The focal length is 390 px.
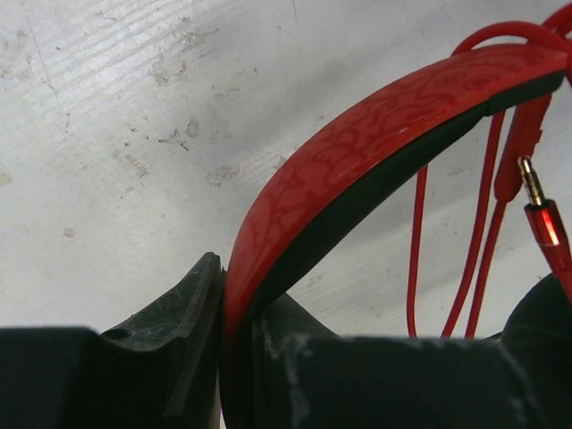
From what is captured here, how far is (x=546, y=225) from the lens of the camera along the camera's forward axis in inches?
4.22

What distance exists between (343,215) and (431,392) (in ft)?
0.177

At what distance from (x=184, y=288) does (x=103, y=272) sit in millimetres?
165

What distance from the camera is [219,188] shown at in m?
0.231

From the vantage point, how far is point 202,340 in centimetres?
8.5

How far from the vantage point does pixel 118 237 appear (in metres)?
0.232

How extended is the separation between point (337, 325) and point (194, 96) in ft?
0.634

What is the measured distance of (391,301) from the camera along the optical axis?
29.4cm

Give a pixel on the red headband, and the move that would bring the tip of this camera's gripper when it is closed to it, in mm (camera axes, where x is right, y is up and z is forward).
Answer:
(374, 134), offset (37, 35, -66)

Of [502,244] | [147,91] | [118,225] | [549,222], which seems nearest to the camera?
[549,222]

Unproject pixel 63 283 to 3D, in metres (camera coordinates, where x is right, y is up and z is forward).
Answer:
(-0.145, -0.045, 0.237)

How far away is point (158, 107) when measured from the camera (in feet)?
0.672

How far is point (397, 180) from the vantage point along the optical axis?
0.083 metres

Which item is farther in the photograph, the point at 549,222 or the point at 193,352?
the point at 549,222

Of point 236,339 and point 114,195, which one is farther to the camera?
point 114,195

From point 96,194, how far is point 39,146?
4.0 centimetres

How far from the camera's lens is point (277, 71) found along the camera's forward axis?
8.26 inches

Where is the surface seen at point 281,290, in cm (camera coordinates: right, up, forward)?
(-0.1, -1.8, 9.0)
